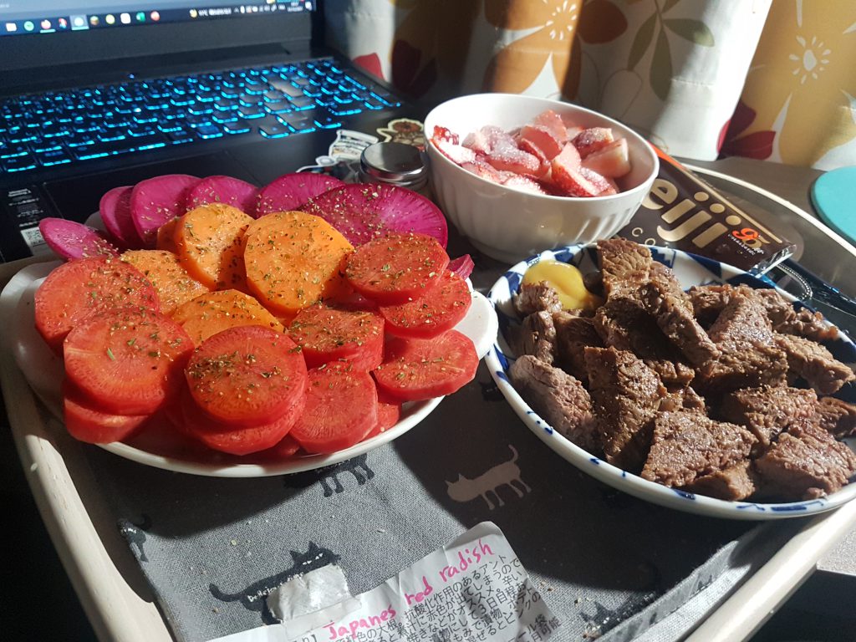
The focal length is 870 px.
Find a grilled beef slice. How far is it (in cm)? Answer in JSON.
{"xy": [771, 305], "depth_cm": 40.5}
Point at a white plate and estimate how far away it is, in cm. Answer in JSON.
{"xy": [173, 443], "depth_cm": 31.5}
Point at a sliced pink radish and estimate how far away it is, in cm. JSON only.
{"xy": [378, 212], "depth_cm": 39.8}
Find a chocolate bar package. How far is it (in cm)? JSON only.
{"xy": [702, 221], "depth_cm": 48.3}
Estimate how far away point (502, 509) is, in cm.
34.5
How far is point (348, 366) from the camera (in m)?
0.330
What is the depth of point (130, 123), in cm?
52.3
